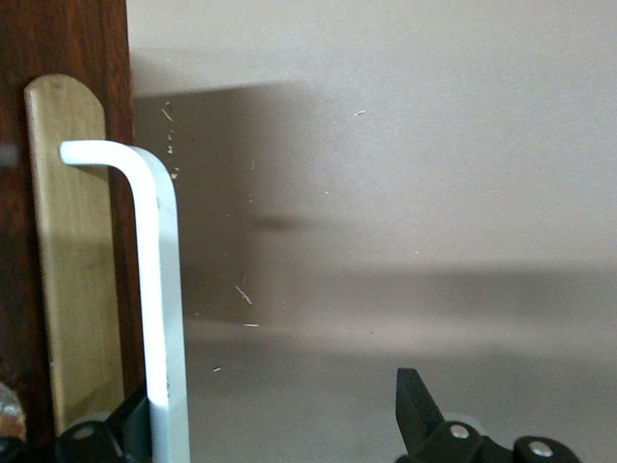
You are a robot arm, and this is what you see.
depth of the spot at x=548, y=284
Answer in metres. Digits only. 0.228
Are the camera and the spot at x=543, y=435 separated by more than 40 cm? Nope.
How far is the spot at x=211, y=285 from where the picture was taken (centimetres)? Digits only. 27.9
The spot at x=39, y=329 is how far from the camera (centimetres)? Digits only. 12.2
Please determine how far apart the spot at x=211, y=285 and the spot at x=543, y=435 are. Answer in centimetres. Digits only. 24.6
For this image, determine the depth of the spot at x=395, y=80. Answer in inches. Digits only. 9.2
